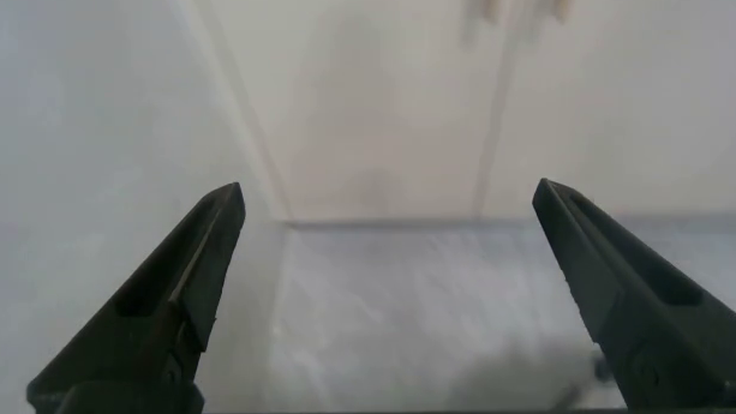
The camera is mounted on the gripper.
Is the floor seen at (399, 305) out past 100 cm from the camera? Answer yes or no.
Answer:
No.
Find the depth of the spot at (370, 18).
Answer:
50.4 cm.
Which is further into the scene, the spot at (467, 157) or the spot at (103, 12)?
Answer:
The spot at (467, 157).
